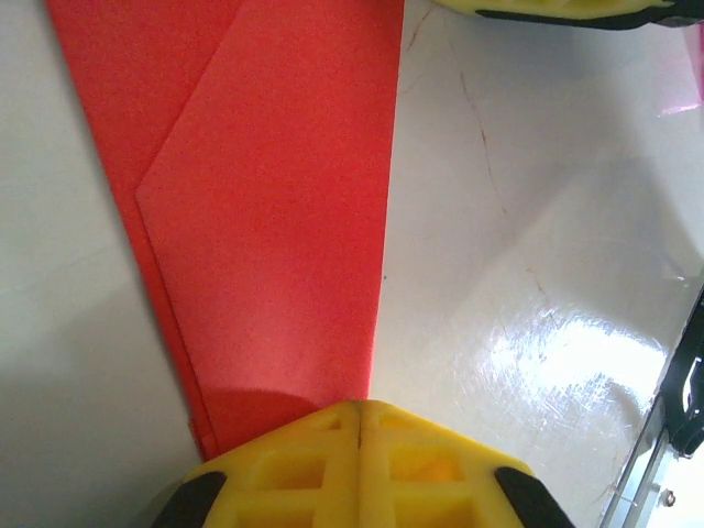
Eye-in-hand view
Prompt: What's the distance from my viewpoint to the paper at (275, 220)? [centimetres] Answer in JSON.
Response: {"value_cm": 8.0}

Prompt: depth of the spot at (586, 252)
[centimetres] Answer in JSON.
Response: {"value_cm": 17.0}

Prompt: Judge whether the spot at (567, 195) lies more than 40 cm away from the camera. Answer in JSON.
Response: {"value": false}

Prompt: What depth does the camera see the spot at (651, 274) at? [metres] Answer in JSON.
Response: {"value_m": 0.224}

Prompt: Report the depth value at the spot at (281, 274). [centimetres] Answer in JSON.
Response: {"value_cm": 8.1}

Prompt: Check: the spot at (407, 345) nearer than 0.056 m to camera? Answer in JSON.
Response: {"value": false}

